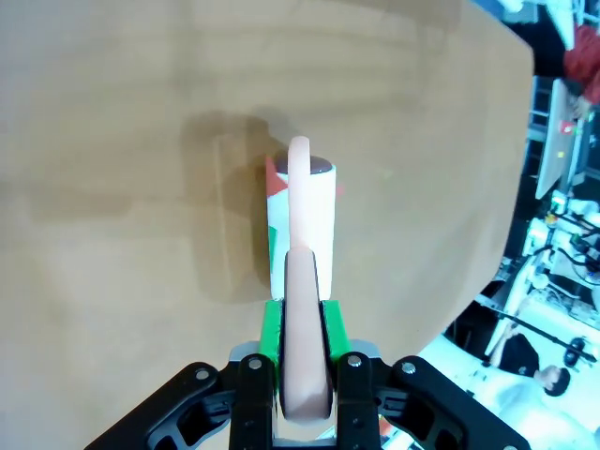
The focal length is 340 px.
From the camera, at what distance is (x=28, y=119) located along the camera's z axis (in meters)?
0.121

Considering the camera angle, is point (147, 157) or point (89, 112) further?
point (147, 157)

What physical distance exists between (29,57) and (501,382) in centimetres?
97.6

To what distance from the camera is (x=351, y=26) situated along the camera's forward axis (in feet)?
0.760

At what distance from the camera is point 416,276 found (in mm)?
444

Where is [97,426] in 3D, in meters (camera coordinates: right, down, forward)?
(-0.153, 0.148, 0.194)

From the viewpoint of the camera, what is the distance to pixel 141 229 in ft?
0.599

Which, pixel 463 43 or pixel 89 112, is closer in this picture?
pixel 89 112

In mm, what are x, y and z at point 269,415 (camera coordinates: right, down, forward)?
(-8, 50, 82)

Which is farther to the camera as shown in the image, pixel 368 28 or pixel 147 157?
pixel 368 28

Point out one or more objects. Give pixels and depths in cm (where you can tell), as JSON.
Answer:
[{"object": "table", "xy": [113, 141], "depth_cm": 15.6}, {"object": "lint roller", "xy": [311, 211]}]

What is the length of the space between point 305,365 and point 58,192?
146mm

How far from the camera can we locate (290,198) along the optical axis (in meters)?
0.161

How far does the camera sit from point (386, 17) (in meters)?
0.253

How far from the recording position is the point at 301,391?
0.335 feet

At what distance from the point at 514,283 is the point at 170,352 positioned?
1.863 metres

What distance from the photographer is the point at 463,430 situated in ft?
0.239

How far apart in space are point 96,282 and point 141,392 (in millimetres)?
99
